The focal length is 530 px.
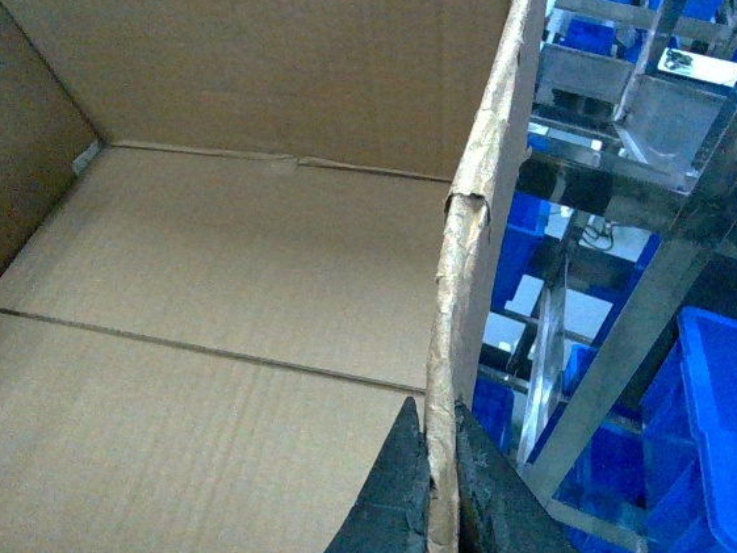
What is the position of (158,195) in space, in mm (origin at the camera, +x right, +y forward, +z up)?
(-142, 362, 55)

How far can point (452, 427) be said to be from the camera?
0.083 m

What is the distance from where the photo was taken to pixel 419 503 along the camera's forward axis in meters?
0.069

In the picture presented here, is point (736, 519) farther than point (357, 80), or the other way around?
point (736, 519)

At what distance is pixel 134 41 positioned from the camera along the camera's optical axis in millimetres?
302

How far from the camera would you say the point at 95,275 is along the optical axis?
0.330 meters

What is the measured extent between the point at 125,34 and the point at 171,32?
3.1cm

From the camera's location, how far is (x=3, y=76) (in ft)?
1.043

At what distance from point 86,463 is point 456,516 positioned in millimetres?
250

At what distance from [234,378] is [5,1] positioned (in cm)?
24.7

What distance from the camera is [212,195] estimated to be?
1.167ft

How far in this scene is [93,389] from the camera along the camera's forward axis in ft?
0.940

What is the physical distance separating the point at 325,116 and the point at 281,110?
0.090 ft

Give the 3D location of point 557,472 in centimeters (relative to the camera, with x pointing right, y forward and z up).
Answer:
(21.2, 57.8, -22.0)

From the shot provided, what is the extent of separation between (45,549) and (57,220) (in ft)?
0.684

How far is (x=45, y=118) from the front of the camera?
0.348 m

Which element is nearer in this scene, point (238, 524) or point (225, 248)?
point (238, 524)

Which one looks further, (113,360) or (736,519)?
(736,519)

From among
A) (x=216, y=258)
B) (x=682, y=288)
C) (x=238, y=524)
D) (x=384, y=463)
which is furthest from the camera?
(x=682, y=288)

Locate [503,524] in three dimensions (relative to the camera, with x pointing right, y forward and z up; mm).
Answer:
(17, 66, -32)

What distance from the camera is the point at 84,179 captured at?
14.85 inches

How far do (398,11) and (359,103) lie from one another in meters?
0.065

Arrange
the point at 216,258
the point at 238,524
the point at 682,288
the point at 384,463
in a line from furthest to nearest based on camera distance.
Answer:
the point at 682,288 > the point at 216,258 > the point at 238,524 > the point at 384,463
